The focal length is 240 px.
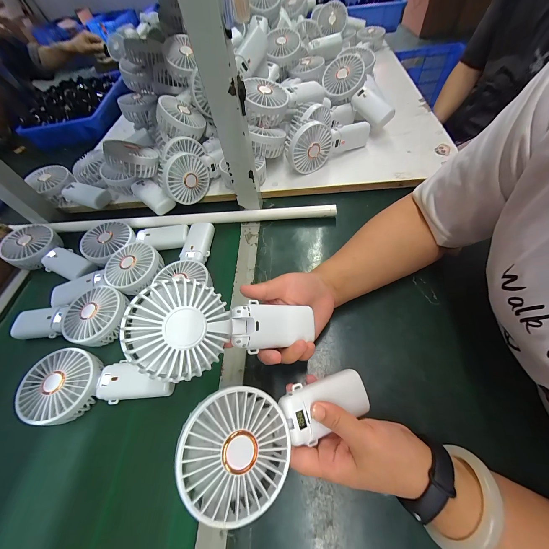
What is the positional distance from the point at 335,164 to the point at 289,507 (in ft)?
1.761

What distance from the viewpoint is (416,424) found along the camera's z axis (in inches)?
10.59

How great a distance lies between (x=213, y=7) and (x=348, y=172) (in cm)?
31.9

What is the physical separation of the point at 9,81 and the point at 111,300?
992mm

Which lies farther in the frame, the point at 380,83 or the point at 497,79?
the point at 380,83

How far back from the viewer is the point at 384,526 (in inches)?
9.13

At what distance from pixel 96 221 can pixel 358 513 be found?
59.7cm

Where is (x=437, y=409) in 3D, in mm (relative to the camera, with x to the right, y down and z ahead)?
(186, 155, 279)

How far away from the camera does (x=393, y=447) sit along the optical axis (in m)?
0.199

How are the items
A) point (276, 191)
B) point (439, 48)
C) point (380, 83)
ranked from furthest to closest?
1. point (439, 48)
2. point (380, 83)
3. point (276, 191)

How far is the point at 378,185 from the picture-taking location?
1.512 ft

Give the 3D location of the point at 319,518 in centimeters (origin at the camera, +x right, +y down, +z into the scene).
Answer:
(4.3, 23.8, 23.8)

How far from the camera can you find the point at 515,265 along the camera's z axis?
0.213 meters

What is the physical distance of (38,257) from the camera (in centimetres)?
43.8

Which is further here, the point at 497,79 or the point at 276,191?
the point at 497,79

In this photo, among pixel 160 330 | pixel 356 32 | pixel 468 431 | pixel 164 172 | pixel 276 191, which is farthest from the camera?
pixel 356 32

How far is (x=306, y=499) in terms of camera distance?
0.246 metres

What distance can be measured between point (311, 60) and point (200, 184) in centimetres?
42.0

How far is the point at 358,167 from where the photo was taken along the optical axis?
0.488 metres

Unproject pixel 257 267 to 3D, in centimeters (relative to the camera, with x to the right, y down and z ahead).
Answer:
(-2.7, -1.1, 40.1)

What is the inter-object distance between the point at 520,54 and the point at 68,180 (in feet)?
3.590

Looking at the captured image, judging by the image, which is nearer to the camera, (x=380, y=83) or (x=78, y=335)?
(x=78, y=335)

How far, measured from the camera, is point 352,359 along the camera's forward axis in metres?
0.312
